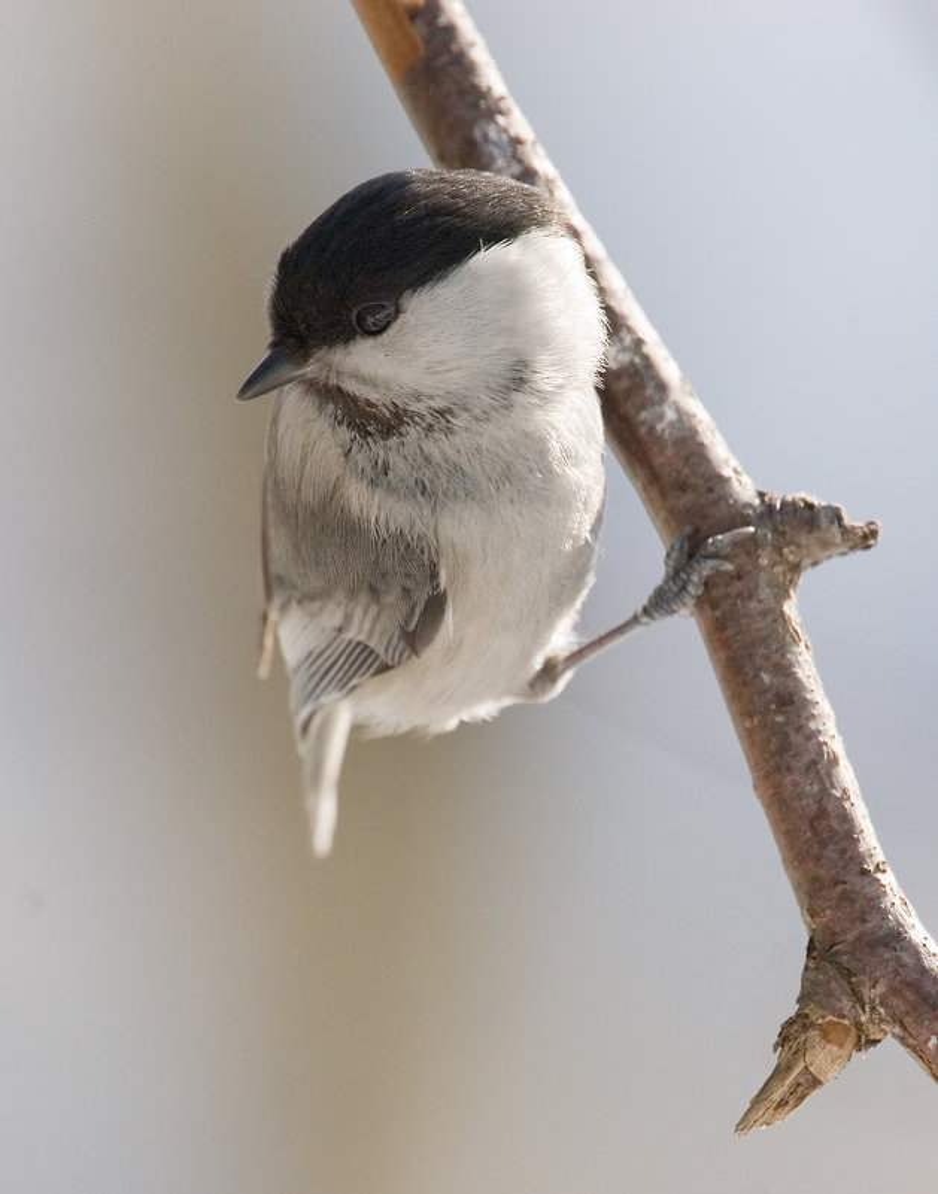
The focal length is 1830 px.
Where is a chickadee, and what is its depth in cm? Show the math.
Pixel: (430, 462)
Opposite edges: (328, 850), (454, 170)
Size in pixels = sqrt((454 - 328)**2 + (850 - 170)**2) = 692 px
True size ~ 7.8 cm
Distance = focal length * true size / size in pixels = 1830 * 7.8 / 692 = 20.6 cm
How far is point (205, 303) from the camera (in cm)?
29.4
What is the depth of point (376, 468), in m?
0.208
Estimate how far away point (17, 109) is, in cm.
29.3
